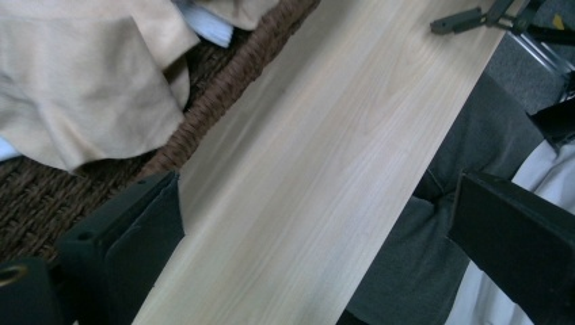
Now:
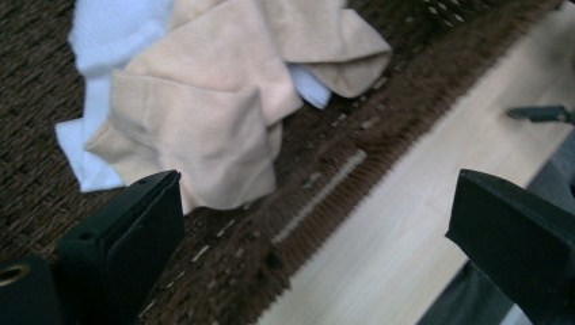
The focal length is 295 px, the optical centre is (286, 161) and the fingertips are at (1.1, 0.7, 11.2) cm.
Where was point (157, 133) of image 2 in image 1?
[27, 80]
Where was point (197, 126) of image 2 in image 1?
[65, 63]
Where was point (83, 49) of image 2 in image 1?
out of view
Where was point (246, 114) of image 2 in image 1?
[121, 46]
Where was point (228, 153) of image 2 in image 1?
[113, 93]
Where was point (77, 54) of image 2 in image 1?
out of view
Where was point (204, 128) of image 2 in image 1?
[72, 64]
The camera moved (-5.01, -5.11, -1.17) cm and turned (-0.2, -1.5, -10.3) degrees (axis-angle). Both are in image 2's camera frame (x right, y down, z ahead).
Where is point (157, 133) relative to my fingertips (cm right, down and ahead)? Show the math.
In image 1: (27, 80)
Lens distortion: small
Corrected for the turn = (27, 80) rotated by (0.2, 1.5, 10.3) degrees = (58, 37)
Disparity in x = 58 − 157 = -99 px
Pixels from centre = 58 − 286 = -228 px
Depth = (focal length × move right − pixels from centre × move ahead) ÷ disparity = (295 × (-5.01) − (-228) × (-1.17)) ÷ (-99) = (-1477.95 − 266.76) ÷ (-99) = -1744.71 ÷ (-99) = 17.6 cm
Right of the camera = (x − centre x) × depth ÷ focal length = (157 − 286) × 17.6 ÷ 295 = -7.7 cm
Down from the camera = (y − centre y) × depth ÷ focal length = (133 − 161) × 17.6 ÷ 295 = -1.7 cm
Offset = (right, down, depth) − fingertips = (-7.7, -1.7, 17.6) − (1.1, 0.7, 11.2) = (-8.8, -2.4, 6.4) cm
Between the fingers? no
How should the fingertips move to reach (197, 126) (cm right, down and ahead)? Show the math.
In image 1: (65, 63)
Lens distortion: small
Corrected for the turn = (65, 63) rotated by (0.2, 1.5, 10.3) degrees = (97, 27)
Disparity in x = 97 − 197 = -100 px
Pixels from centre = 97 − 286 = -189 px
Depth = (focal length × move right − pixels from centre × move ahead) ÷ disparity = (295 × (-5.01) − (-189) × (-1.17)) ÷ (-100) = (-1477.95 − 221.13) ÷ (-100) = -1699.08 ÷ (-100) = 17.0 cm
Right of the camera = (x − centre x) × depth ÷ focal length = (197 − 286) × 17.0 ÷ 295 = -5.1 cm
Down from the camera = (y − centre y) × depth ÷ focal length = (126 − 161) × 17.0 ÷ 295 = -2.0 cm
Offset = (right, down, depth) − fingertips = (-5.1, -2.0, 17.0) − (1.1, 0.7, 11.2) = (-6.2, -2.7, 5.8) cm
Between the fingers? no
